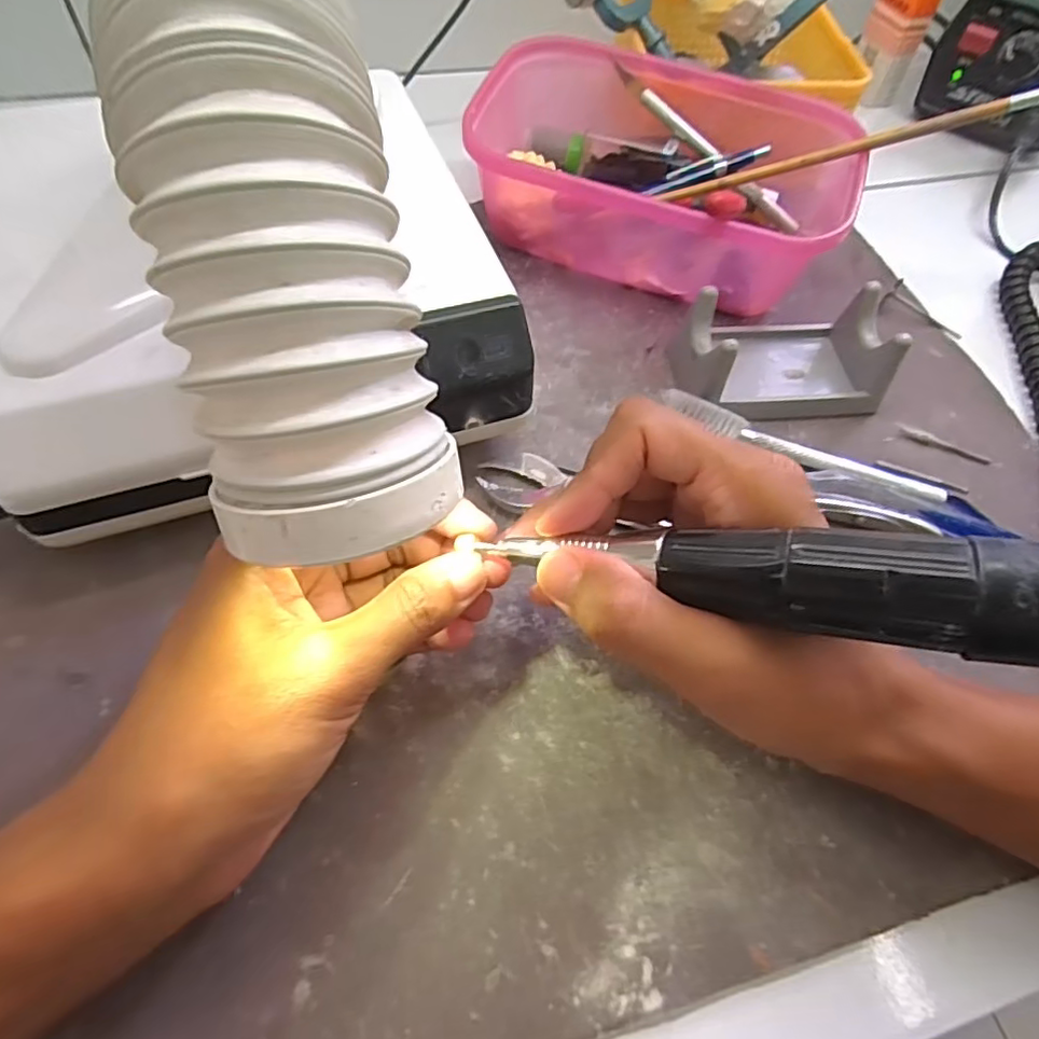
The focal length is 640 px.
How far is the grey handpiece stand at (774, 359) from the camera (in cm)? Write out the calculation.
Edge pixels: (666, 355), (911, 346)
Real span ≈ 11.9 cm
Span in pixels = √((911 - 666)² + (355 - 346)²) = 245 px
Distance = focal length × real span / span in pixels = 640 × 11.9 / 245 = 31.1 cm
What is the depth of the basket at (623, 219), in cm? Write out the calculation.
Edge pixels: (462, 125), (853, 227)
Real span ≈ 22.5 cm
Span in pixels = √((853 - 462)² + (227 - 125)²) = 404 px
Distance = focal length × real span / span in pixels = 640 × 22.5 / 404 = 35.6 cm
